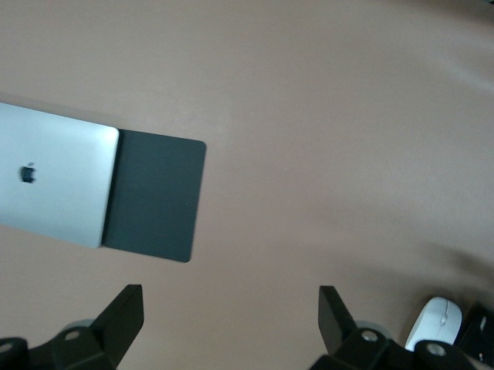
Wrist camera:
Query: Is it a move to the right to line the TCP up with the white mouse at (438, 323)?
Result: Yes
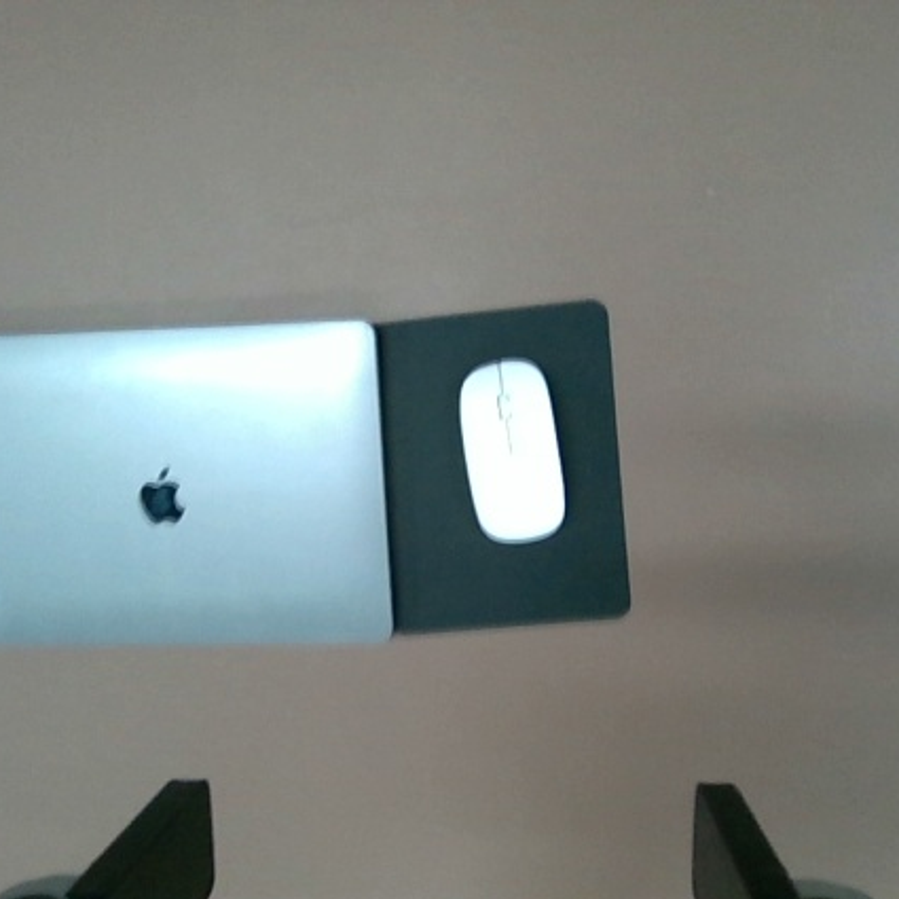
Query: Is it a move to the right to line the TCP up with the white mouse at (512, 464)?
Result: Yes
